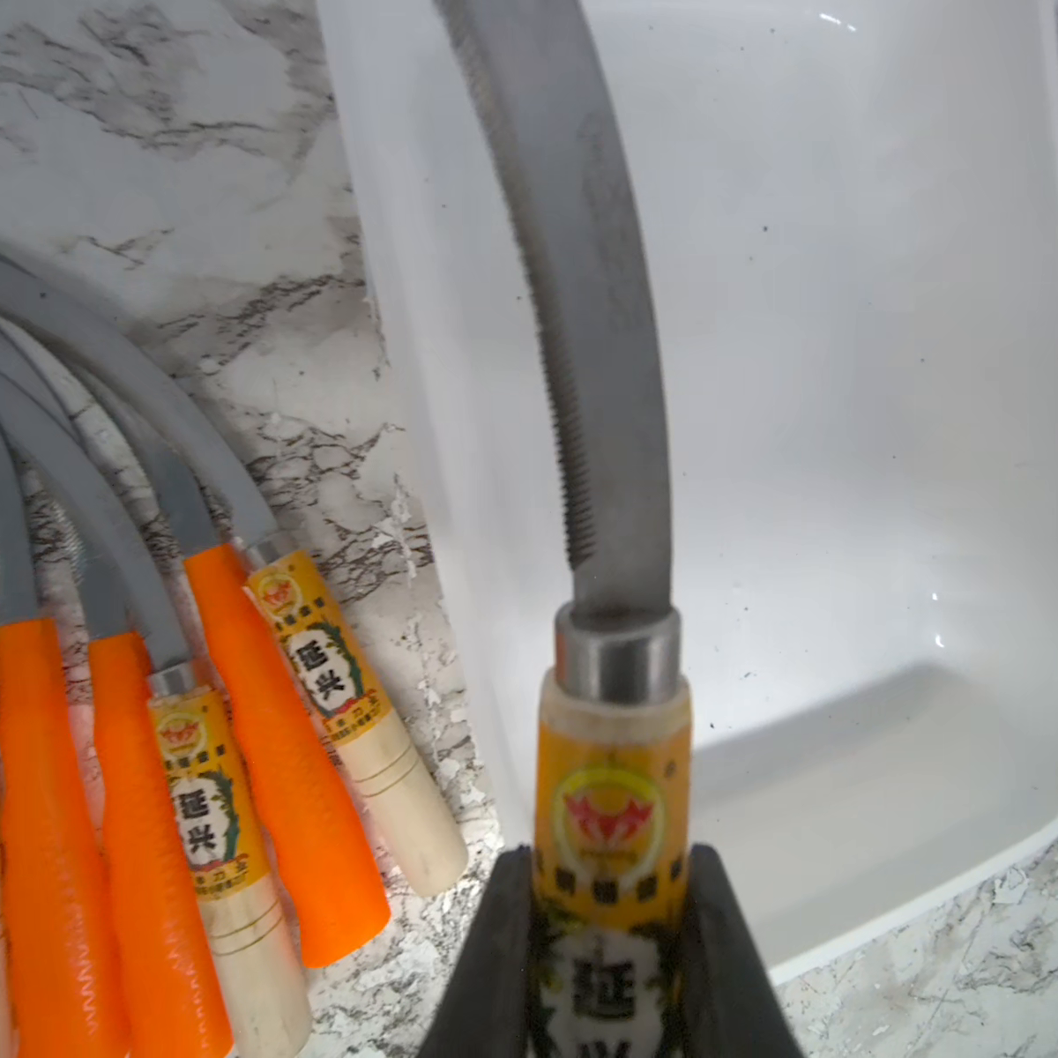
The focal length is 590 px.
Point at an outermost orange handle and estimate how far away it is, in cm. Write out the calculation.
Position in the image: (325, 861)
Edges: (228, 546), (352, 952)
Size in pixels = sqrt((352 - 228)^2 + (952 - 546)^2) = 425 px
Physical size: about 14.4 cm
Depth = focal length * physical size / size in pixels = 590 * 14.4 / 425 = 20.0 cm
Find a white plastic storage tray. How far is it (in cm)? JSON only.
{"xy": [843, 137], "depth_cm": 26.4}
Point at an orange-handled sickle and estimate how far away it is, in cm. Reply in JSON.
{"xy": [67, 979], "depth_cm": 19.4}
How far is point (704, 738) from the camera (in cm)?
26.8
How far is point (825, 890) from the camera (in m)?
0.228
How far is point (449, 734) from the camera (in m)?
0.240
